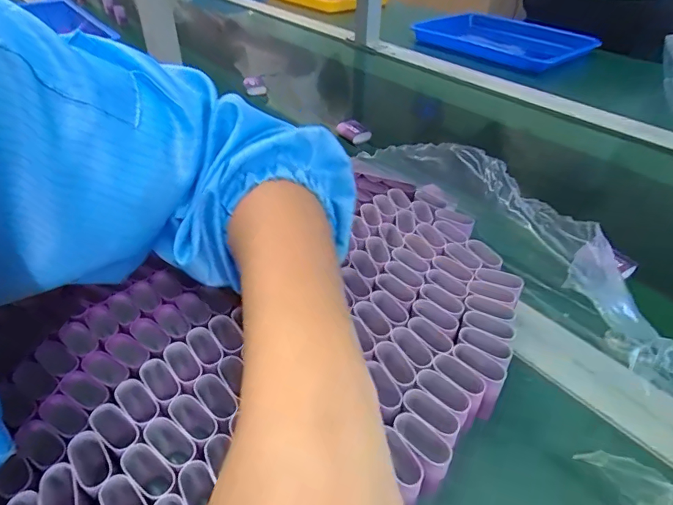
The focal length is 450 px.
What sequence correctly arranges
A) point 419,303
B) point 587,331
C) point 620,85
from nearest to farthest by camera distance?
point 419,303
point 587,331
point 620,85

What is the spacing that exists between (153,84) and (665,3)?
1117 mm

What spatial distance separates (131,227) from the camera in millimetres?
250

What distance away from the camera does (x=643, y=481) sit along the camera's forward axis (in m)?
0.226

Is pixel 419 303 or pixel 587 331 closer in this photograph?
pixel 419 303

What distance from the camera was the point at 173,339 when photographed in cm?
29.2

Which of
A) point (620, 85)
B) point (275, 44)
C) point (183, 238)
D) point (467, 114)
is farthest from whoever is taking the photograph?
point (275, 44)

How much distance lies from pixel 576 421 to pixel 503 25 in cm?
97.0

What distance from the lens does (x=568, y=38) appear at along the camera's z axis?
3.055 feet

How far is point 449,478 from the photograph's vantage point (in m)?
0.261

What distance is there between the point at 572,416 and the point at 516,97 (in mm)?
596

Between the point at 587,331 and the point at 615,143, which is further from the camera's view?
the point at 615,143

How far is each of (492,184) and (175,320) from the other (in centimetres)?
26.6

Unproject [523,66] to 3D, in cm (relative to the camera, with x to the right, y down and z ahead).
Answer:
(34.7, -34.4, 83.4)

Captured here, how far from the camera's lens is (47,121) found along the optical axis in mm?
204

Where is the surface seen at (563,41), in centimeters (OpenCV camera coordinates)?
(47.6, -44.1, 94.1)

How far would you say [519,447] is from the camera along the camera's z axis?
27.9cm

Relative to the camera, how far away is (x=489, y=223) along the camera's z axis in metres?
0.391

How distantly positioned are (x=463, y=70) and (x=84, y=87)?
767 mm

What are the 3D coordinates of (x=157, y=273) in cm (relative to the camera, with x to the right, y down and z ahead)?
(-13.6, 1.6, 34.4)

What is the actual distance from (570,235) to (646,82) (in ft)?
2.136

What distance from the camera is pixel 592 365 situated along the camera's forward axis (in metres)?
0.324

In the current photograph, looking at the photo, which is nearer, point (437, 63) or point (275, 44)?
point (437, 63)
